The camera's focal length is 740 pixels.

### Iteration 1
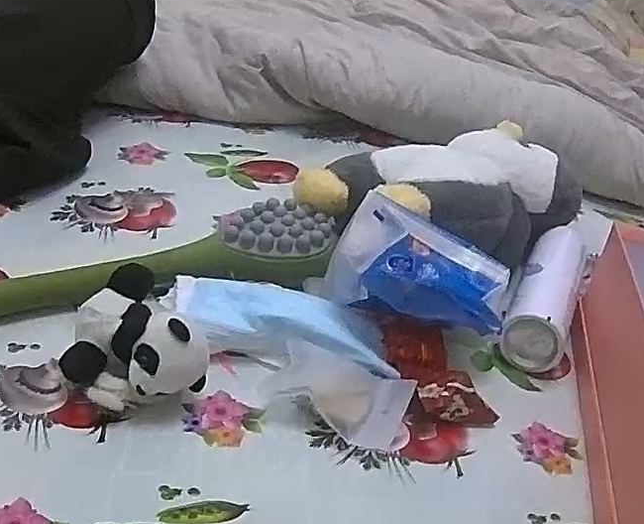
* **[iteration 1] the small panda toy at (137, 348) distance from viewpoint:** 487 mm
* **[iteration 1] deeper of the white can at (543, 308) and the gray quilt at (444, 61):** the gray quilt

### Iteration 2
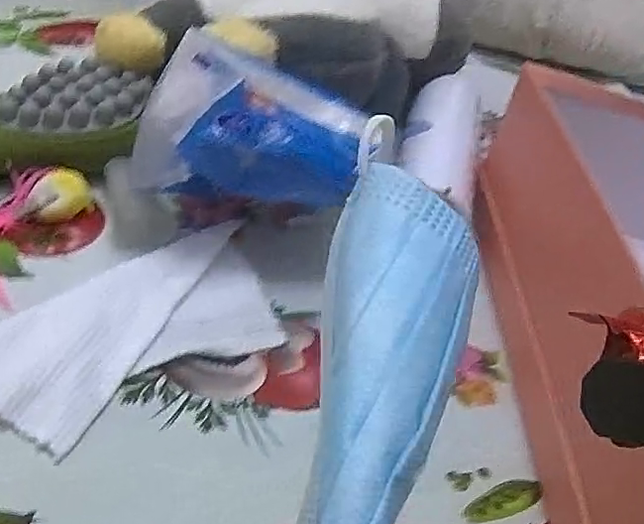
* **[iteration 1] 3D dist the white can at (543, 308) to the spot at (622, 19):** 1138 mm

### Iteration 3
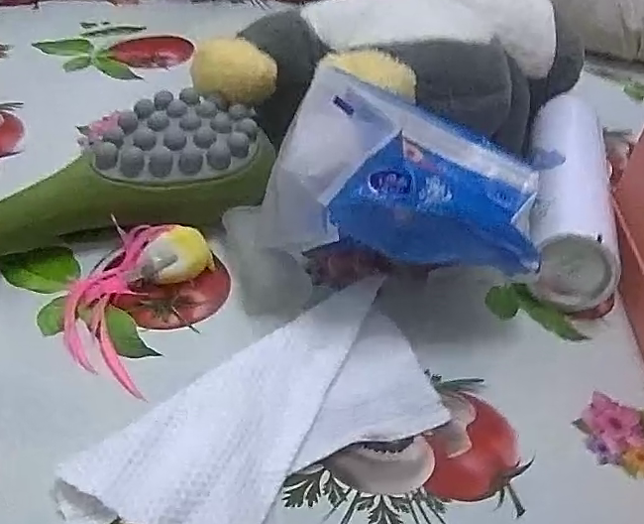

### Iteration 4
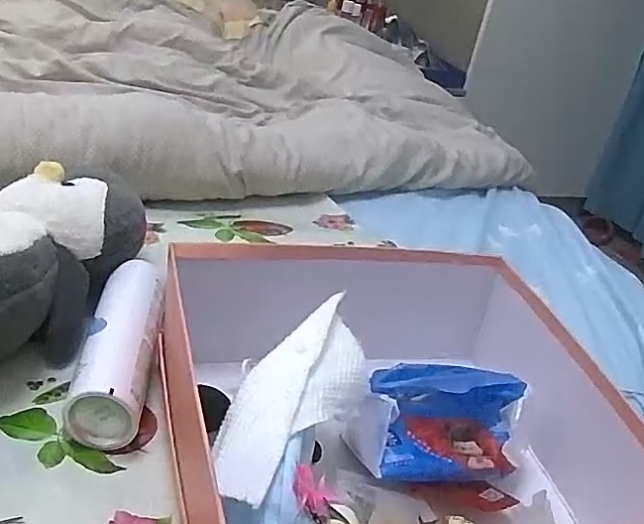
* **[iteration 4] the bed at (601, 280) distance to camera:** 959 mm
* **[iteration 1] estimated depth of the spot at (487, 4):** 1268 mm
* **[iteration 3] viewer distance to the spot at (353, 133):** 341 mm
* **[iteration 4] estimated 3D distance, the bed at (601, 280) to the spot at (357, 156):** 370 mm
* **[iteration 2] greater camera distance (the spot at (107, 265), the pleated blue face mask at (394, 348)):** the spot at (107, 265)
